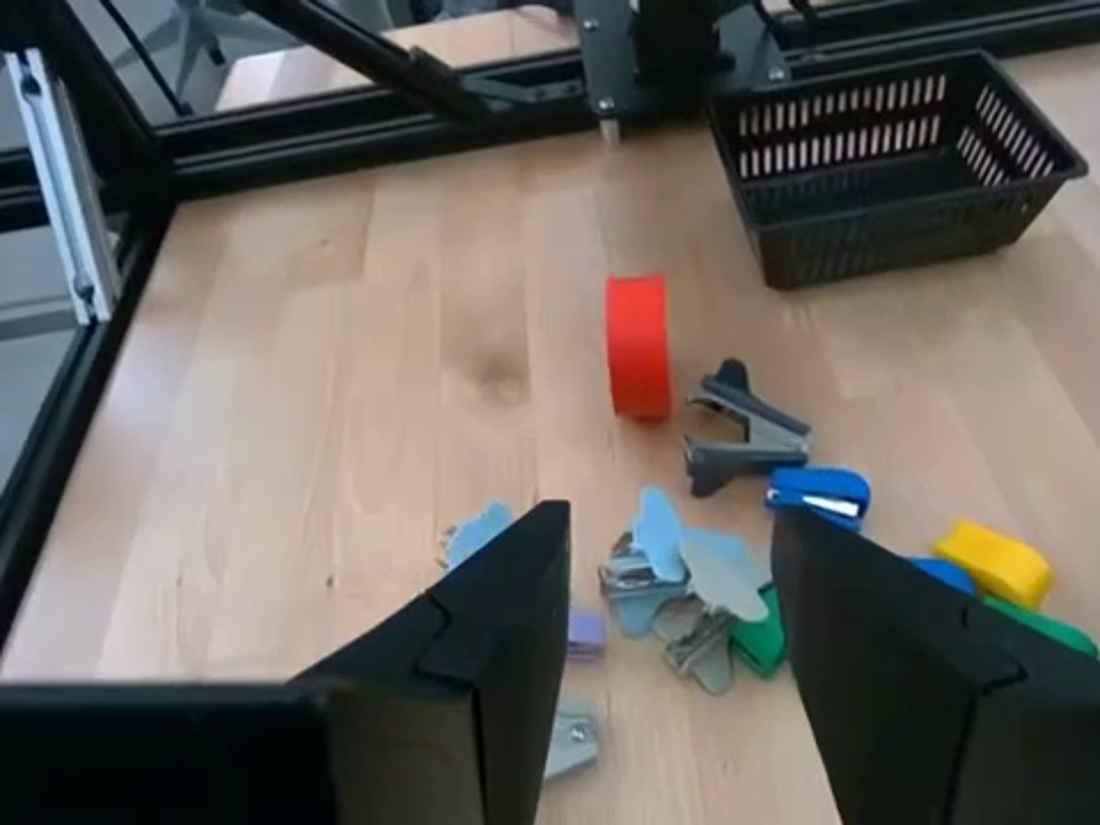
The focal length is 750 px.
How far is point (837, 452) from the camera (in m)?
0.319
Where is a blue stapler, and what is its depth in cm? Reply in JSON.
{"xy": [821, 489], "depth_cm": 29.1}
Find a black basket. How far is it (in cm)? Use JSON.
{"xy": [897, 163], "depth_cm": 42.6}
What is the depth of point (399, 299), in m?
0.410
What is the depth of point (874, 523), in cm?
29.7
